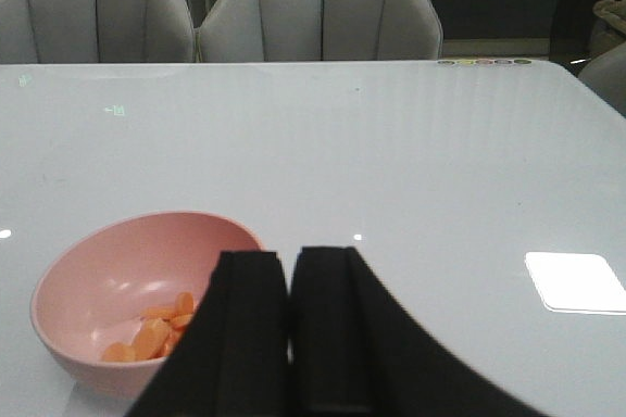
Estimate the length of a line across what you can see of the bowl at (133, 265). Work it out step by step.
Actual span ≈ 13.4 cm
Edge pixels: (64, 367), (192, 211)
Apparent span = √((192 − 64)² + (367 − 211)²) = 202 px
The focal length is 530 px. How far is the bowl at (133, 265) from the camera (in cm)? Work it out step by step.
Depth = focal length × actual span ÷ apparent span = 530 × 13.4 ÷ 202 = 35.2 cm
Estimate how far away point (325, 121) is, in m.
0.650
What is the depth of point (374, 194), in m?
0.496
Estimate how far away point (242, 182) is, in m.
0.525
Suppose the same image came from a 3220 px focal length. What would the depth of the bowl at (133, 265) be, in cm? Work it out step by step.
Depth = focal length × actual span ÷ apparent span = 3220 × 13.4 ÷ 202 = 213.6 cm
